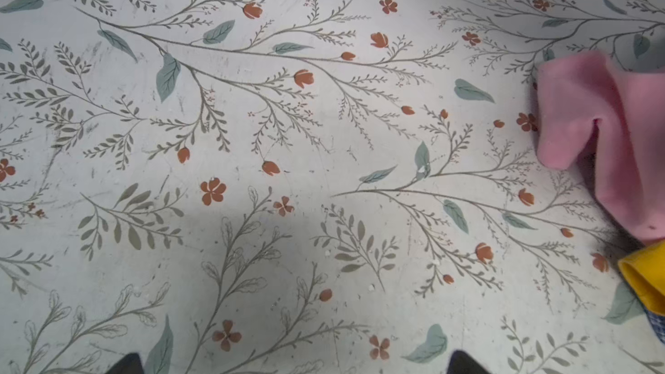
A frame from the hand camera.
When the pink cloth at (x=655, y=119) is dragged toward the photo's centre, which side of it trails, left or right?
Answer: right
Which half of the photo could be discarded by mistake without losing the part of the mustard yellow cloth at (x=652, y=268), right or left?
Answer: left
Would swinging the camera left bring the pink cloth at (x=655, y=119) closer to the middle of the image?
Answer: no
